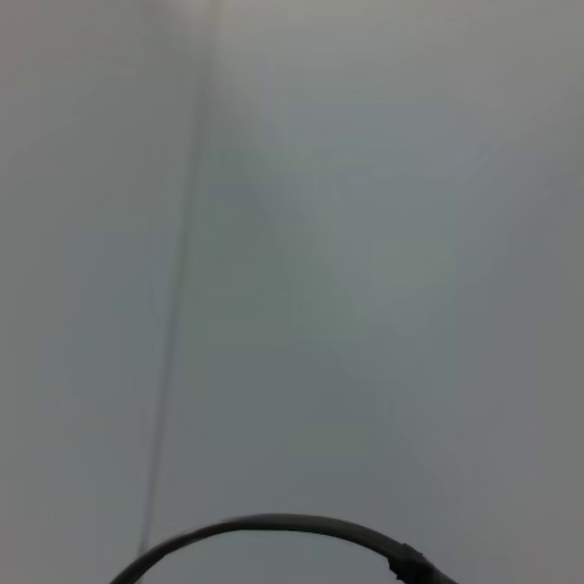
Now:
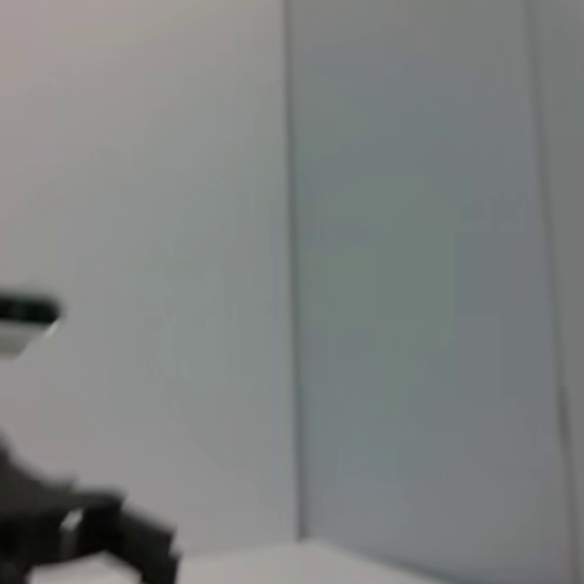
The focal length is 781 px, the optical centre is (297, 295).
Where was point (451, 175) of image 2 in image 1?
[93, 293]
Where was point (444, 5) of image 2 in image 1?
[120, 117]
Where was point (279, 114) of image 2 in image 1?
out of view
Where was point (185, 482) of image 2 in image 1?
out of view
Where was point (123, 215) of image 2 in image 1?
out of view
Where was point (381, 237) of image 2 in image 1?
[8, 344]
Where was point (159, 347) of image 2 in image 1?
out of view
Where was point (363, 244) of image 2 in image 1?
out of view
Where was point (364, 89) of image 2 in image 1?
[24, 178]
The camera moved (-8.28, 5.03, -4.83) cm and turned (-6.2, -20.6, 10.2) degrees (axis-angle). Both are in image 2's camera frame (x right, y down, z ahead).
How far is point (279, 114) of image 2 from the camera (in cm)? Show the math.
Match in image 1: out of view, so can't triangulate
Estimated depth ≈ 101.8 cm
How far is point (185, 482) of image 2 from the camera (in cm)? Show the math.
Match in image 1: out of view, so can't triangulate
Estimated depth ≈ 91.9 cm
